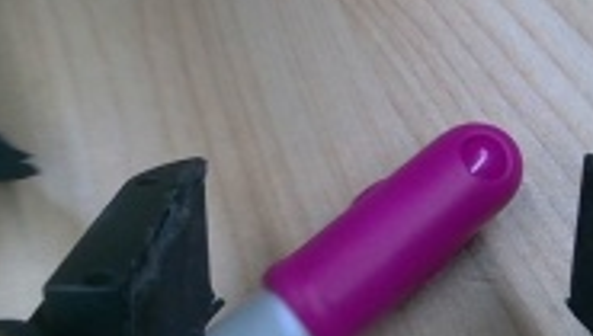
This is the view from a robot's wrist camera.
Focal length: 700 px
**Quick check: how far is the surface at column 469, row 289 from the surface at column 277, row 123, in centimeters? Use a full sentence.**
The distance of the surface at column 469, row 289 from the surface at column 277, row 123 is about 4.7 centimeters.

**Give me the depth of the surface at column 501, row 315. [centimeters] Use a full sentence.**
In this image, the depth of the surface at column 501, row 315 is roughly 11.5 centimeters.

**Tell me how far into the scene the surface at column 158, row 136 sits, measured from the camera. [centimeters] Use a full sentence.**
The surface at column 158, row 136 lies at roughly 13.3 centimeters from the camera.

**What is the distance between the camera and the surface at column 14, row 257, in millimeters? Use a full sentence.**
The camera is separated from the surface at column 14, row 257 by 123 millimeters.

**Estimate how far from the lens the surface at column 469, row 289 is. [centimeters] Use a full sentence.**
The range from the camera to the surface at column 469, row 289 is 11.7 centimeters.

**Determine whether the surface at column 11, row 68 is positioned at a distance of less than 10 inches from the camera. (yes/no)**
yes

